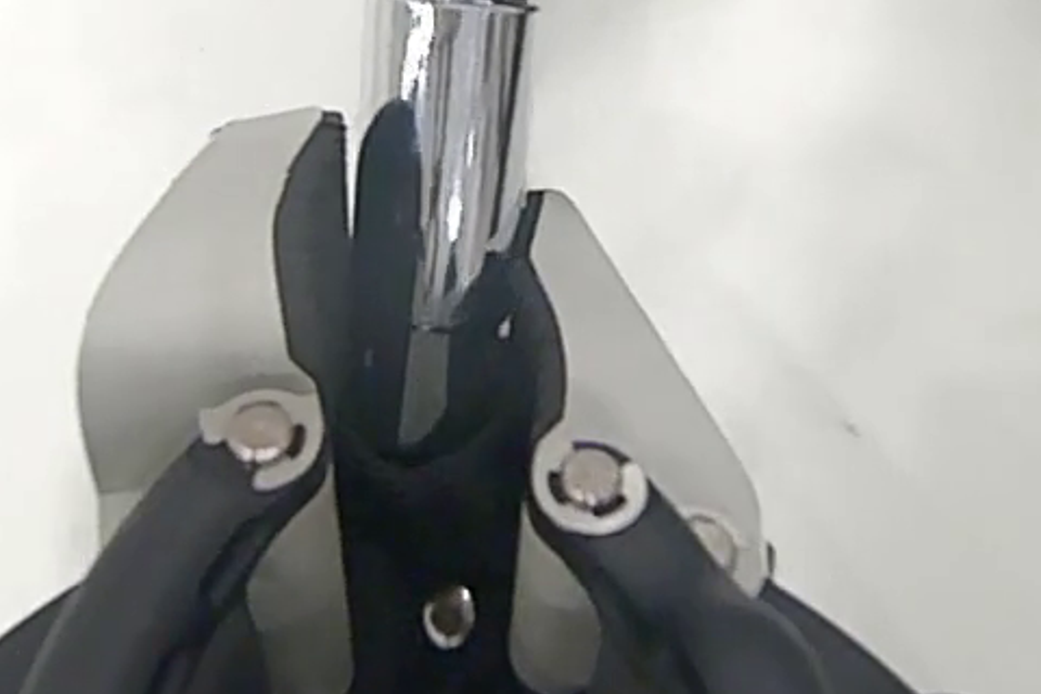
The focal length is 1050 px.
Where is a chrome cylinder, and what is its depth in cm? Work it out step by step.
Location: (445, 63)
Opposite edges: (355, 217), (518, 223)
Size in the image = sqrt((518 - 355)^2 + (223 - 217)^2) = 163 px
Actual size ≈ 1.9 cm
Depth = focal length * actual size / size in the image = 1050 * 1.9 / 163 = 12.2 cm
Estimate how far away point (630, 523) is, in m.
0.087
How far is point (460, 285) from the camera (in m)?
0.119
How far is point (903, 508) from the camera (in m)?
0.130
